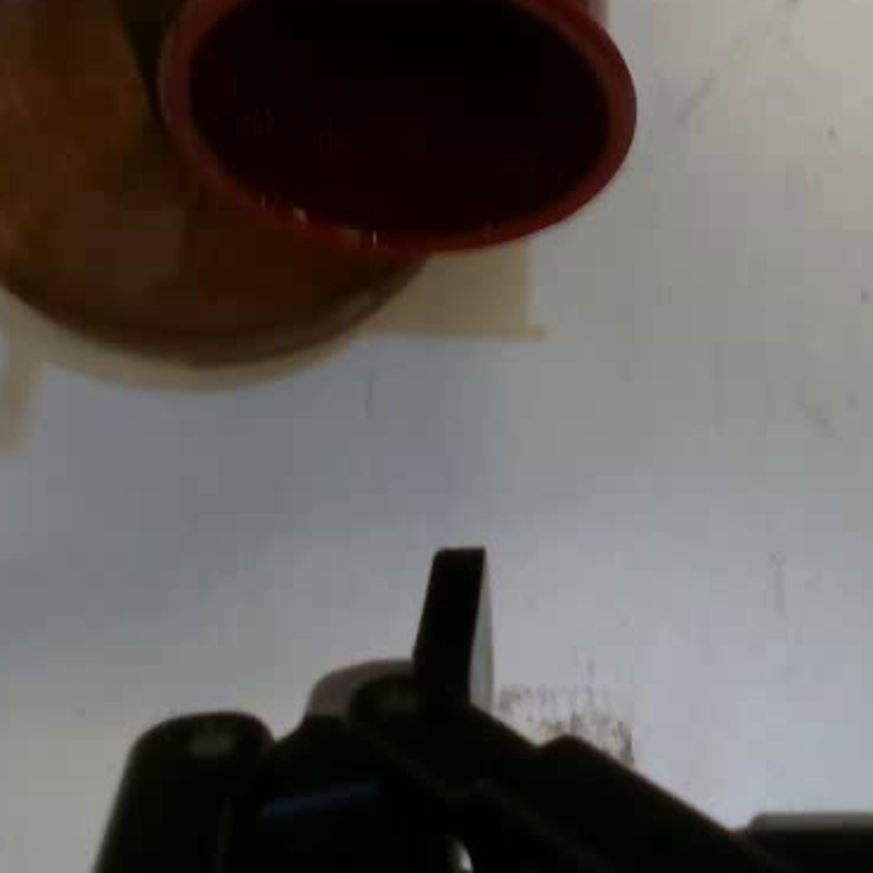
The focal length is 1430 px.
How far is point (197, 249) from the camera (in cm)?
37.1
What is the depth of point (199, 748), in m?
0.120
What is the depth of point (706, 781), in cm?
33.5
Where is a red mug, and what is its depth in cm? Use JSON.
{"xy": [393, 72], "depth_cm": 36.2}
